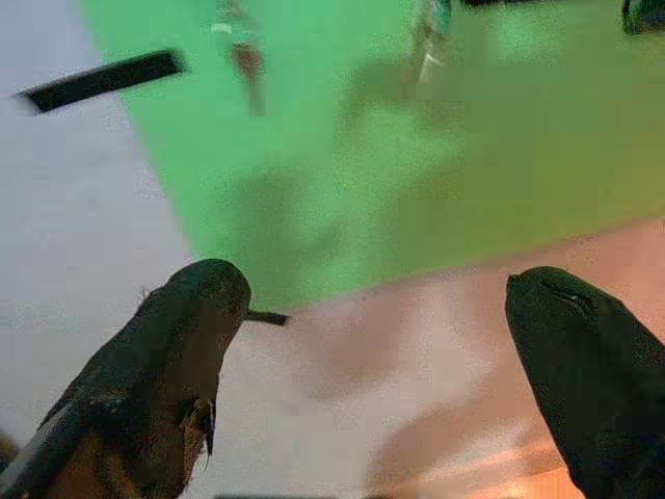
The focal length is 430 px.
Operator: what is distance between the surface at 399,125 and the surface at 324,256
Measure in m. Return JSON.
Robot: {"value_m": 0.135}
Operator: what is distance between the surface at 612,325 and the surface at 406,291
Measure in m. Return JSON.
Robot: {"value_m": 0.367}
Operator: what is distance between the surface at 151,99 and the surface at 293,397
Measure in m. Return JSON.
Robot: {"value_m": 0.354}
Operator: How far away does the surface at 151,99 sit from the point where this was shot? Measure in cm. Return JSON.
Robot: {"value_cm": 29.5}
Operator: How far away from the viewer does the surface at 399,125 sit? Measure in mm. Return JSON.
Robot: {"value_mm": 337}
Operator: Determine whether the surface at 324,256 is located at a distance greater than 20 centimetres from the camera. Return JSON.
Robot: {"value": true}
